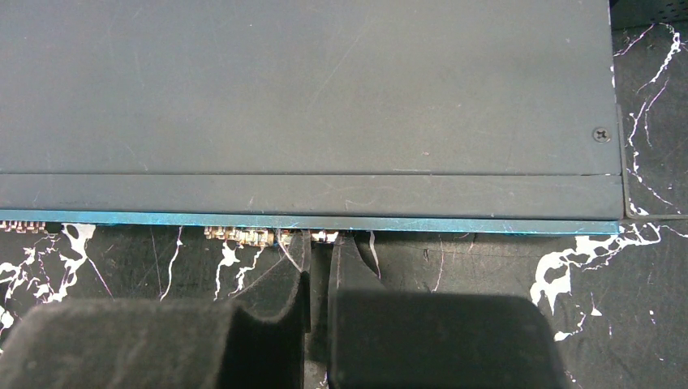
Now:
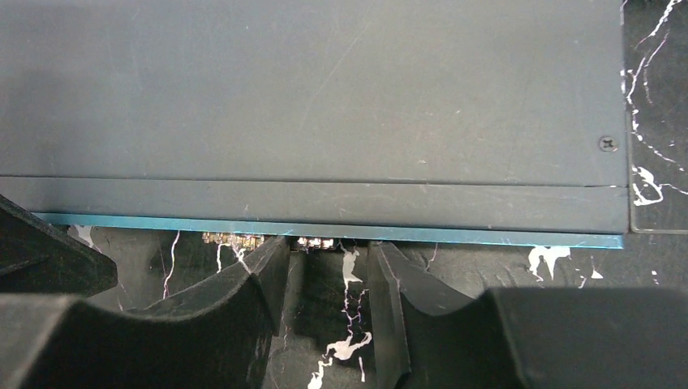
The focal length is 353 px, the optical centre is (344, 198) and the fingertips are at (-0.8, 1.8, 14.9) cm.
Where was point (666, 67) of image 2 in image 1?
[666, 113]
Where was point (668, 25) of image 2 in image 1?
[667, 73]
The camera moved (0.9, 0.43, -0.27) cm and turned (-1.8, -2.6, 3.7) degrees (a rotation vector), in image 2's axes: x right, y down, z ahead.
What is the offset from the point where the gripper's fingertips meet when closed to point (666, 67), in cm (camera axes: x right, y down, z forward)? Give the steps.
In image 1: (666, 113)
Lens distortion: small
With the camera's turn undone = (666, 113) rotated by (1.8, 2.6, -3.7) degrees = (693, 75)
Shift in x = 693 − 666 = 27 px
Pixels from centre = 693 − 344 = 349 px
Depth = (focal length × move right − pixels from centre × move ahead) / shift = (353 × 0.9 − 349 × (-0.27)) / 27 = (317.7 − (-94.23)) / 27 = 411.93 / 27 = 15.3 cm
Right of the camera = (x − centre x) × depth / focal length = (666 − 344) × 15.3 / 353 = 14.0 cm
Down from the camera = (y − centre y) × depth / focal length = (67 − 198) × 15.3 / 353 = -5.7 cm
Offset = (right, down, depth) − fingertips = (14.0, -5.7, 15.3) − (-0.8, 1.8, 14.9) = (14.8, -7.5, 0.4) cm
Between the fingers? no
